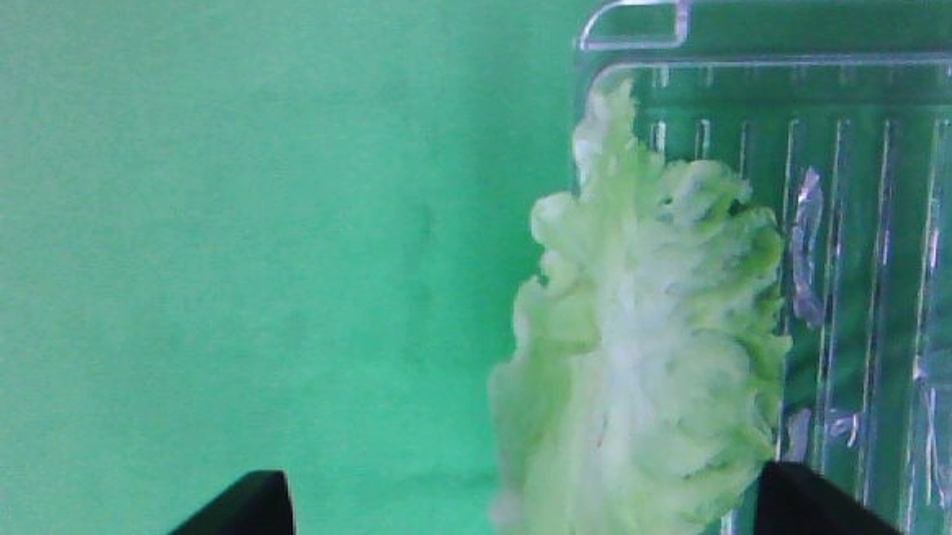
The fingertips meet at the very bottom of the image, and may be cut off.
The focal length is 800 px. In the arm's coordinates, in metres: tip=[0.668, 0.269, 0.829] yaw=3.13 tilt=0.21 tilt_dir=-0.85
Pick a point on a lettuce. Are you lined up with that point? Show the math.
Lettuce: pixel (638, 390)
Spot straight below the gripper: (530, 481)
Offset right in the image ≈ 0.019 m
Offset up in the image ≈ -0.002 m
Image right, in the arm's axes = (cos(yaw), sin(yaw)) = (cos(3.13), sin(3.13)) = (-1.000, 0.012)
Image up, in the arm's axes = (-sin(yaw), cos(yaw)) = (-0.012, -1.000)
Move = offset right × image right + offset up × image up = 0.019 × (-1.000, 0.012) + (-0.002) × (-0.012, -1.000) = (-0.019, 0.002) m
Goal = tip + move = (0.668, 0.269) + (-0.019, 0.002) = (0.649, 0.271) m
Length of the move = √((-0.019)² + 0.002²) = 0.019 m
Lined up (within 0.02 m)? 0.019 < 0.02, so yes
